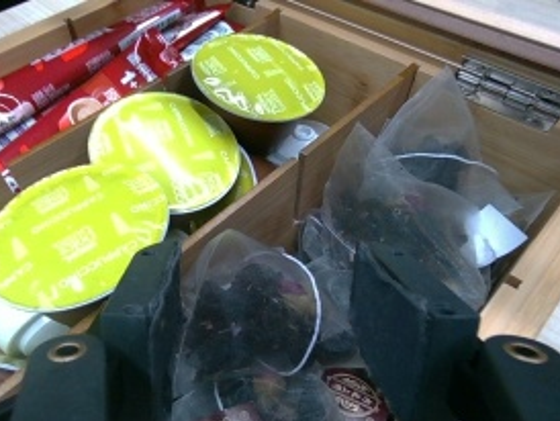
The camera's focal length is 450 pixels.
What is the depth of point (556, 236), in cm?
11.9
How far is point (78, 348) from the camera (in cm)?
6.6
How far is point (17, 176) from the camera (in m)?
0.150
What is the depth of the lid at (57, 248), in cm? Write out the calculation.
Actual span: about 5.0 cm
Opposite edges: (8, 299), (135, 171)
Span in pixels = sqrt((135 - 8)^2 + (299 - 171)^2) = 180 px
Depth = focal length * actual span / span in pixels = 450 * 5.0 / 180 = 12.5 cm
